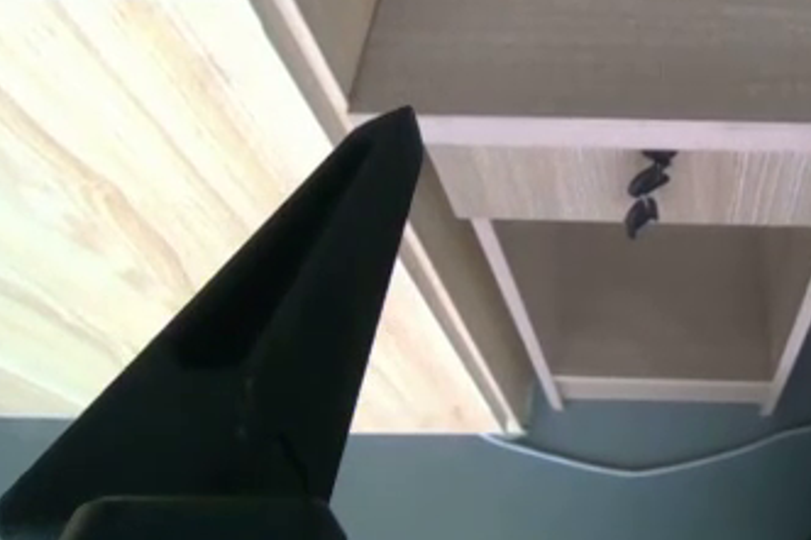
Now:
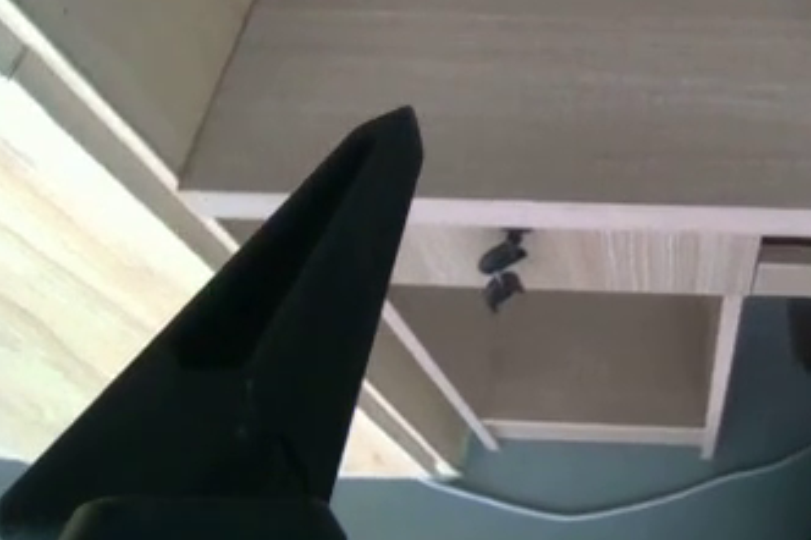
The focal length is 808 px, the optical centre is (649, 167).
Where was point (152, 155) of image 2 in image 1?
[330, 77]
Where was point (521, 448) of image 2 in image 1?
[584, 407]
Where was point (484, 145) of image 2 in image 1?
[635, 71]
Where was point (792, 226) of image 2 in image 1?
out of view
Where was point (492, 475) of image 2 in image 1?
[556, 433]
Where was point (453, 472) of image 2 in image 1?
[519, 430]
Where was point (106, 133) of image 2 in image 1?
[298, 51]
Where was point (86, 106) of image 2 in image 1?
[287, 23]
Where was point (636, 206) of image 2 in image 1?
[786, 125]
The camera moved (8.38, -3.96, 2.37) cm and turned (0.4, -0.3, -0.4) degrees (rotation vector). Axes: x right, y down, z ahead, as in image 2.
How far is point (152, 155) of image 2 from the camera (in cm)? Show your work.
Match in image 1: (330, 77)
Lens distortion: small
Corrected for the turn = (330, 77) rotated by (-0.4, 0.3, 0.4) degrees = (336, 81)
Parallax in x = 336 − 152 = 184 px
Pixels from centre = 336 − 649 = -313 px
Depth = (focal length × move right − pixels from centre × move ahead) ÷ parallax = (808 × 8.38 − (-313) × 2.37) ÷ 184 = (6771.04 − (-741.81)) ÷ 184 = 7512.85 ÷ 184 = 40.8 cm
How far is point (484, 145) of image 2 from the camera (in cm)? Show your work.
Match in image 1: (635, 71)
Lens distortion: small
Corrected for the turn = (635, 71) rotated by (-0.4, 0.3, 0.4) degrees = (640, 77)
Parallax in x = 640 − 484 = 156 px
Pixels from centre = 640 − 649 = -9 px
Depth = (focal length × move right − pixels from centre × move ahead) ÷ parallax = (808 × 8.38 − (-9) × 2.37) ÷ 156 = (6771.04 − (-21.33)) ÷ 156 = 6792.37 ÷ 156 = 43.5 cm
